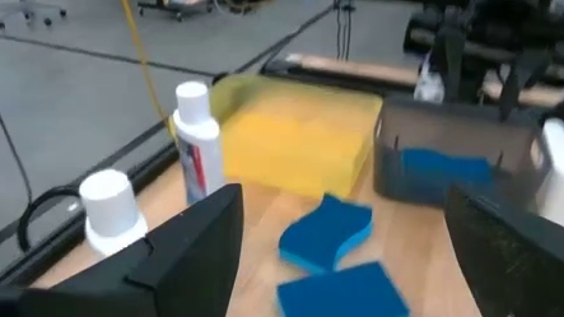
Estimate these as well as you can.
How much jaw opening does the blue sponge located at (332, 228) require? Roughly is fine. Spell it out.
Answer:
Six centimetres
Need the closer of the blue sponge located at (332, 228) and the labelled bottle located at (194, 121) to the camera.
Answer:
The labelled bottle
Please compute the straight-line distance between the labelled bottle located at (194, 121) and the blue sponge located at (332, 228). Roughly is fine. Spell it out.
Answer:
Nineteen centimetres
